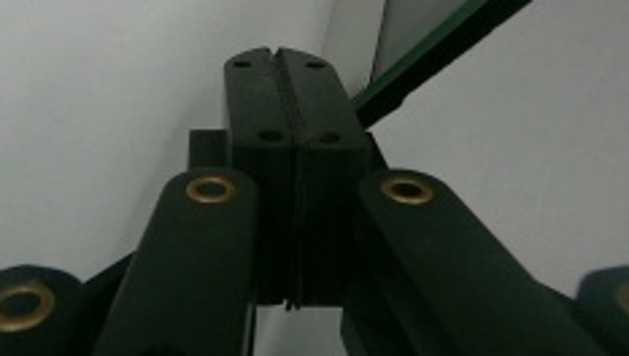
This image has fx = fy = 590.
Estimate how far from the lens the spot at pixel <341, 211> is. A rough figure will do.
3 inches
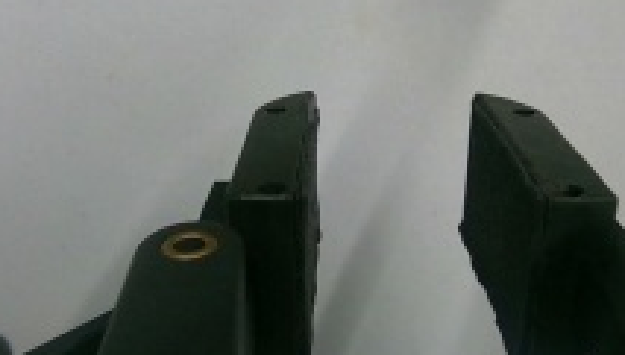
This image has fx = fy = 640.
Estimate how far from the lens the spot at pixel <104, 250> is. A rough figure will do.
5 inches
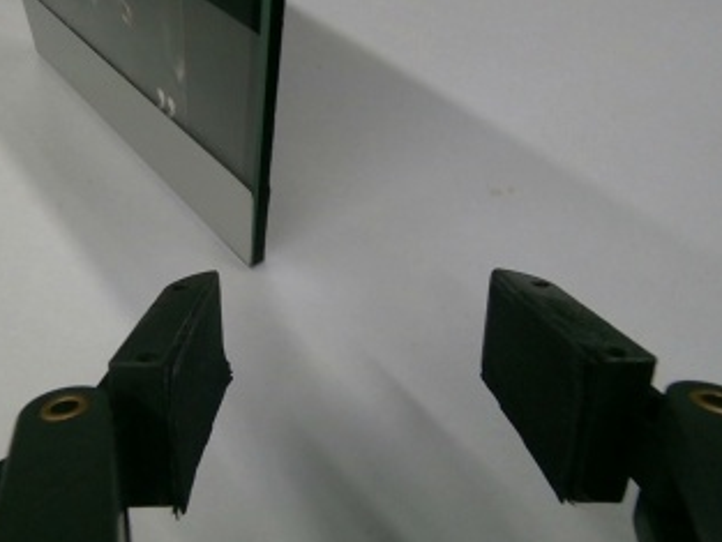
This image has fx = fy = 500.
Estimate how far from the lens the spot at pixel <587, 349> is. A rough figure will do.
3 inches
